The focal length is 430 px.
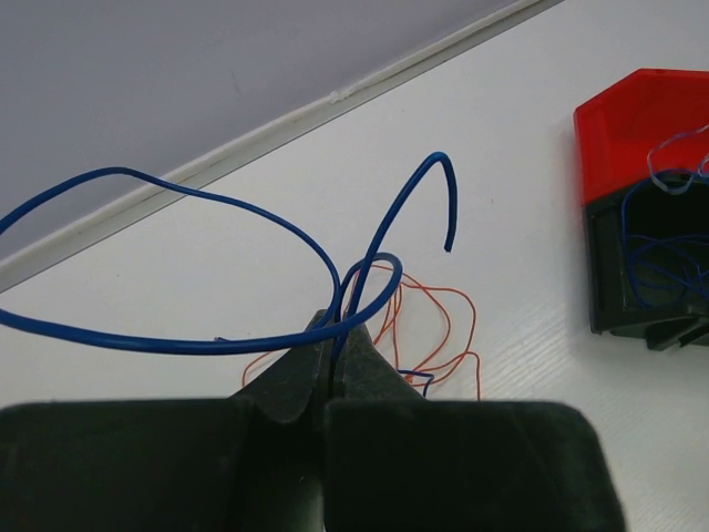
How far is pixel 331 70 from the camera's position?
0.500 m

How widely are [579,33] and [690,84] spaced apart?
195 mm

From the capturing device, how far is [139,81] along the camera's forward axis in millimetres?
390

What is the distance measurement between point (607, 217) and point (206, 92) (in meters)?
0.393

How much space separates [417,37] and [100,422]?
0.593 meters

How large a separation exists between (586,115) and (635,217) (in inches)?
4.63

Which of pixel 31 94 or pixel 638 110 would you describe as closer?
pixel 31 94

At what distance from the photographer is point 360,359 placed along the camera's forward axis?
9.9 centimetres

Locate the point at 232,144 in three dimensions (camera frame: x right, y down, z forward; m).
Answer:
(-0.143, -0.145, 0.493)

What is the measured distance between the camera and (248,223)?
1.433 ft

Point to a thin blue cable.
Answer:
[281, 222]

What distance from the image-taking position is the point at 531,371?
34.8 centimetres

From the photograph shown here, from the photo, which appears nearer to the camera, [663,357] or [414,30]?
[663,357]

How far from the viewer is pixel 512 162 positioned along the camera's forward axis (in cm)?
44.8

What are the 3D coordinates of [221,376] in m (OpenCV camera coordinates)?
(-0.116, 0.088, 0.365)

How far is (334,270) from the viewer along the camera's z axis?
397 mm

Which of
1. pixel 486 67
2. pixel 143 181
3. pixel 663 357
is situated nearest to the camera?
pixel 663 357

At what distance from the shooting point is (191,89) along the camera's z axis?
42.4 centimetres
